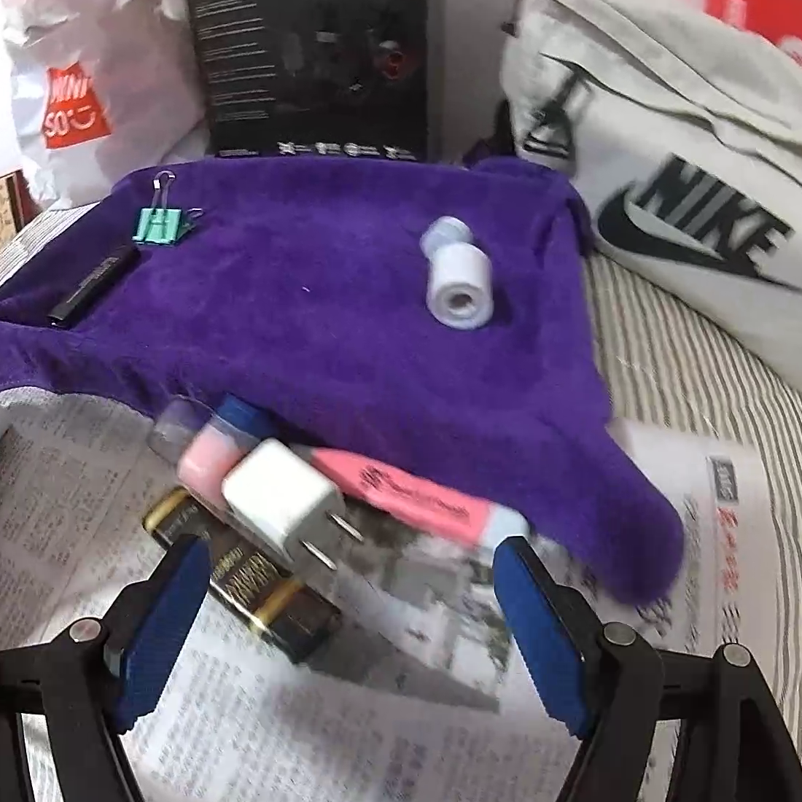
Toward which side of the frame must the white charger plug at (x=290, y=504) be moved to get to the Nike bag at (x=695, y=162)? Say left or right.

right

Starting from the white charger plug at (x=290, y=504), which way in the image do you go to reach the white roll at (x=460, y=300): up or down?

up

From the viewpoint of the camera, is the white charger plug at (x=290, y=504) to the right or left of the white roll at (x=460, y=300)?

left

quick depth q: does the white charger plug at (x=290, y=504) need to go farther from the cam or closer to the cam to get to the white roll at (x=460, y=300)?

farther

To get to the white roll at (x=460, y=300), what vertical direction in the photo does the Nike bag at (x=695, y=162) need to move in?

down

